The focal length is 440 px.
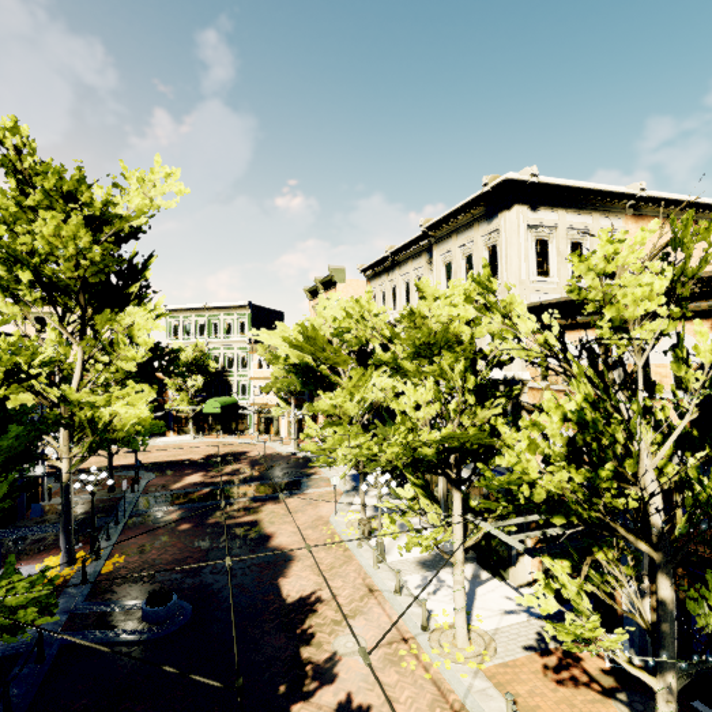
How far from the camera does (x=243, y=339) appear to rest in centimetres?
4736

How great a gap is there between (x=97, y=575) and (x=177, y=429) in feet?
106

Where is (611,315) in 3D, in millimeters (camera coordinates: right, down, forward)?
(4138, -669, 7028)

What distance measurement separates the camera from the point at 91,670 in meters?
12.0

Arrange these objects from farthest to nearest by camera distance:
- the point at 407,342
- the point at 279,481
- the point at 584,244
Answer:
the point at 279,481 > the point at 584,244 > the point at 407,342

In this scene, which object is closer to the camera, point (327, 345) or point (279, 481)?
point (327, 345)

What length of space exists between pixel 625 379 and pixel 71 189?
17759 millimetres

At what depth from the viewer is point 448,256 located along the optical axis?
63.3ft

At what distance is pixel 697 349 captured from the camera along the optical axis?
7475 mm

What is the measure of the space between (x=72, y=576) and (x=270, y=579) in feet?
25.0

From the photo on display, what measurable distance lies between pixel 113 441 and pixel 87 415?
12.0 feet

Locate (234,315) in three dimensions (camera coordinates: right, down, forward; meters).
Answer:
(-13.31, -4.55, 47.78)

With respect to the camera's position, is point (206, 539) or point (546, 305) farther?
point (206, 539)

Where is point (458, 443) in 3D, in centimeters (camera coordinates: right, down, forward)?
(259, 219, 1110)

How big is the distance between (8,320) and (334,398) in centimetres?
1215

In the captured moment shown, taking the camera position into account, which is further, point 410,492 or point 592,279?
point 410,492

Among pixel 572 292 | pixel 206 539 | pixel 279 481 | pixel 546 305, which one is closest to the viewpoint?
pixel 572 292

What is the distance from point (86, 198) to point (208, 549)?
49.4 ft

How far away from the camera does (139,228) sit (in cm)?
1887

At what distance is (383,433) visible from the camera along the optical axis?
46.1 feet

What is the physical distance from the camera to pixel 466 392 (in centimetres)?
1048

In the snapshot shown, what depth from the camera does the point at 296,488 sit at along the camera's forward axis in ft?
92.1

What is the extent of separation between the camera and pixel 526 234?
15331 mm
